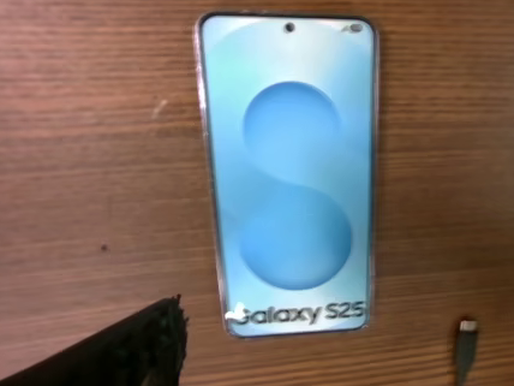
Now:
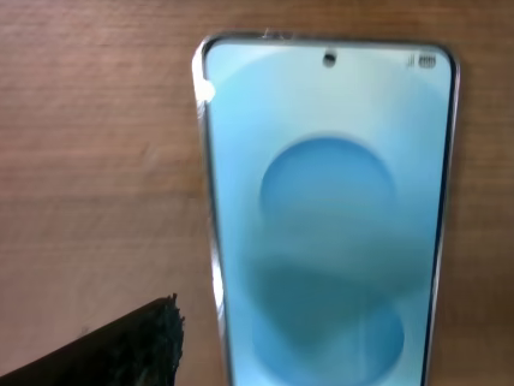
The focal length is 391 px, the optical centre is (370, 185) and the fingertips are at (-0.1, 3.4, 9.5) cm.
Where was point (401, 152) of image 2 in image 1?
[342, 94]
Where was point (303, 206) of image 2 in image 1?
[274, 134]
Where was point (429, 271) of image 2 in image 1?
[367, 180]
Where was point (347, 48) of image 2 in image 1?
[301, 20]
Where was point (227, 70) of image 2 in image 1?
[218, 36]
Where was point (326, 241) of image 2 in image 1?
[292, 160]
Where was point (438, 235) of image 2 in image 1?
[373, 154]
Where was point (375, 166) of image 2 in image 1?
[324, 104]
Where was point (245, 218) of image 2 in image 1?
[232, 144]
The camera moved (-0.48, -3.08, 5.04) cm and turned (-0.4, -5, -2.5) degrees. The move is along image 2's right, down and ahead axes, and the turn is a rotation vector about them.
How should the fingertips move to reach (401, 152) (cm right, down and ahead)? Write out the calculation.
Same point in image 1: (342, 94)
Lens distortion: small
Corrected for the turn = (342, 94) rotated by (0.4, 5, 2.5) degrees = (380, 91)
Disparity in y = 91 − 152 = -61 px
Pixels from centre = 91 − 185 = -94 px
Depth = (focal length × move down − pixels from centre × move ahead) ÷ disparity = (391 × (-3.08) − (-94) × 5.04) ÷ (-61) = (-1204.28 − (-473.76)) ÷ (-61) = -730.52 ÷ (-61) = 12.0 cm
Right of the camera = (x − centre x) × depth ÷ focal length = (401 − 370) × 12.0 ÷ 391 = 1.0 cm
Down from the camera = (y − centre y) × depth ÷ focal length = (152 − 185) × 12.0 ÷ 391 = -1.0 cm
Offset = (right, down, depth) − fingertips = (1.0, -1.0, 12.0) − (-0.1, 3.4, 9.5) = (1.1, -4.4, 2.5) cm
Between the fingers? no
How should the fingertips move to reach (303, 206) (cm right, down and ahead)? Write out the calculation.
Same point in image 1: (274, 134)
Lens distortion: small
Corrected for the turn = (274, 134) rotated by (0.4, 5, 2.5) degrees = (312, 129)
Disparity in y = 129 − 206 = -77 px
Pixels from centre = 129 − 185 = -56 px
Depth = (focal length × move down − pixels from centre × move ahead) ÷ disparity = (391 × (-3.08) − (-56) × 5.04) ÷ (-77) = (-1204.28 − (-282.24)) ÷ (-77) = -922.04 ÷ (-77) = 12.0 cm
Right of the camera = (x − centre x) × depth ÷ focal length = (303 − 370) × 12.0 ÷ 391 = -2.1 cm
Down from the camera = (y − centre y) × depth ÷ focal length = (206 − 185) × 12.0 ÷ 391 = 0.6 cm
Offset = (right, down, depth) − fingertips = (-2.1, 0.6, 12.0) − (-0.1, 3.4, 9.5) = (-2.0, -2.8, 2.5) cm
Between the fingers? no
